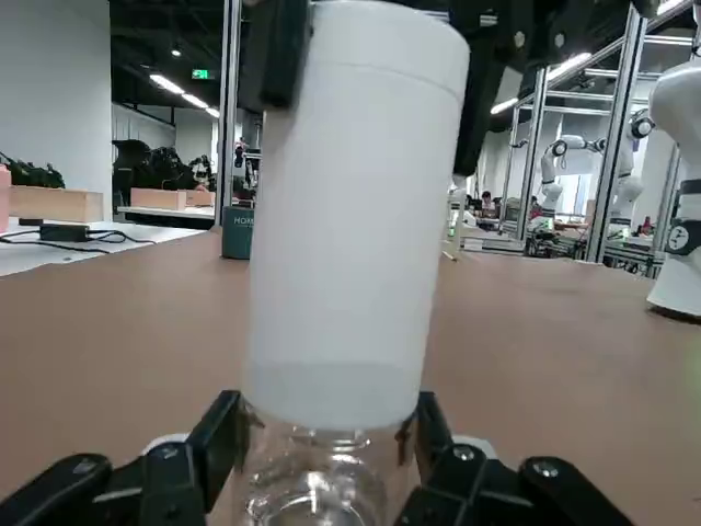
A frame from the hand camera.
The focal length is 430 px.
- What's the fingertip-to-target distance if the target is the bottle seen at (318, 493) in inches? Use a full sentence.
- Measured at the fingertips, my distance to the bottle seen at (318, 493) is 1.4in.
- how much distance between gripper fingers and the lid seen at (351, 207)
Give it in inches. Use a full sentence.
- Distance from the claw tips to the lid seen at (351, 207) is estimated at 3.2in.
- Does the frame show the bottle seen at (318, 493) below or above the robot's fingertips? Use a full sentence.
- In the frame, the bottle seen at (318, 493) is below the robot's fingertips.
